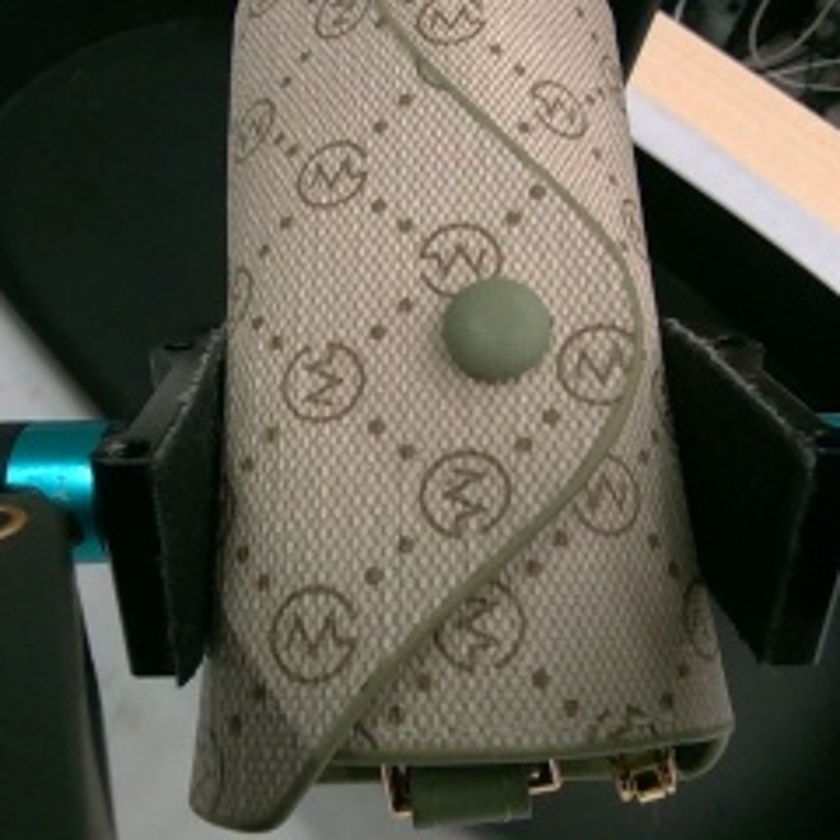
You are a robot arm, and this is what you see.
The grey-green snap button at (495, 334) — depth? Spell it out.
eight centimetres

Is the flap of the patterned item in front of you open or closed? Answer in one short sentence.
The flap is folded over and closed.

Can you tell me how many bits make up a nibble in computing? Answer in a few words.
Four bits

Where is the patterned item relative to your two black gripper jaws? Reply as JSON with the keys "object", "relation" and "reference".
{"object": "patterned item", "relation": "between", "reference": "black gripper jaws"}

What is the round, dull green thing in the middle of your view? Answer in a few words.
A snap button

